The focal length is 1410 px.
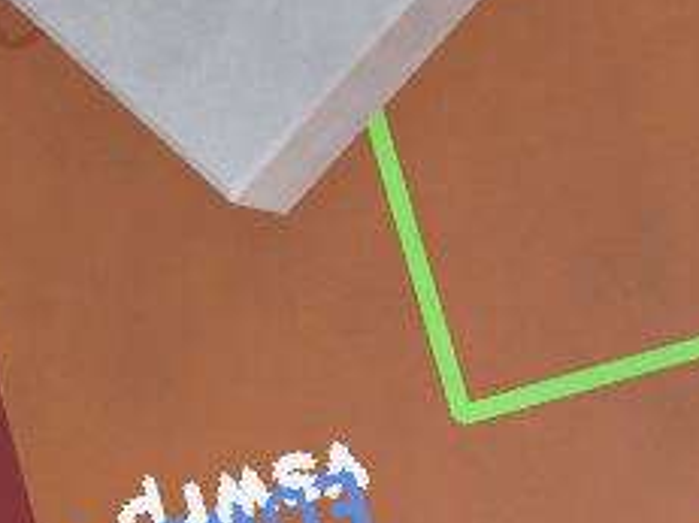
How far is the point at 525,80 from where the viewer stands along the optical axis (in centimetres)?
25.4

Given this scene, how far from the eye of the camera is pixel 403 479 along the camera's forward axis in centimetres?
25.6

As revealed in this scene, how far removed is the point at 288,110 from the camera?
20.4 centimetres

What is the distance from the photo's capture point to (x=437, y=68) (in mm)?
256

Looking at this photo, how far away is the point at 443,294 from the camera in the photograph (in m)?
0.256

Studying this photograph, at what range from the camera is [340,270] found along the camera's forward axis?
0.258 metres

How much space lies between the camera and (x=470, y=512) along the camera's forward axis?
0.255m
